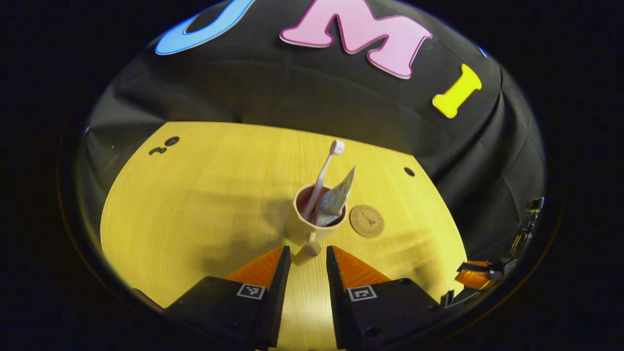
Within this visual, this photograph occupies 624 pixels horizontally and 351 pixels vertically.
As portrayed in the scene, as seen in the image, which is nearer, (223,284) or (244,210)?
(223,284)

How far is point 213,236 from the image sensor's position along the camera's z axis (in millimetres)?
211

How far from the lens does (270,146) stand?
1.337 feet

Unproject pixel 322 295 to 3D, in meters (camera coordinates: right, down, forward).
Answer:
(0.019, 0.213, 0.187)

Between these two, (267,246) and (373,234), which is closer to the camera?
(267,246)

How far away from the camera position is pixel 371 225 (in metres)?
0.307

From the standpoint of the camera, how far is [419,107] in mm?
365

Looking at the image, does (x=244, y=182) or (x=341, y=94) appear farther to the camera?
(x=341, y=94)

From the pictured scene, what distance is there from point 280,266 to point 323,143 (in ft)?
1.430

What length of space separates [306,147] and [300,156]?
50mm

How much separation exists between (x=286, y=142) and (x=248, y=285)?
0.423 meters

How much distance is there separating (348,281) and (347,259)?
1.25 inches

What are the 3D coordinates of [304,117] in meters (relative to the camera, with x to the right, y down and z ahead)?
(-0.021, -0.212, 0.431)

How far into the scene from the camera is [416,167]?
56.0cm

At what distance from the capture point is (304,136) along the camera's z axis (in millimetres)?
481

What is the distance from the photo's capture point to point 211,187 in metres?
0.274

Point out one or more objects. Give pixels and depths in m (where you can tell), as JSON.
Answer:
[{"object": "yellow desktop", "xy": [194, 209], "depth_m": 0.230}, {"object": "beige cup", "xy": [300, 224], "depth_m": 0.192}, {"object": "round brown coaster", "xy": [367, 221], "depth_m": 0.313}, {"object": "silvery toothpaste tube", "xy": [339, 197]}, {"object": "white toothbrush", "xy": [318, 186], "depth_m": 0.212}]

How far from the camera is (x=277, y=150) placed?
1.325 ft
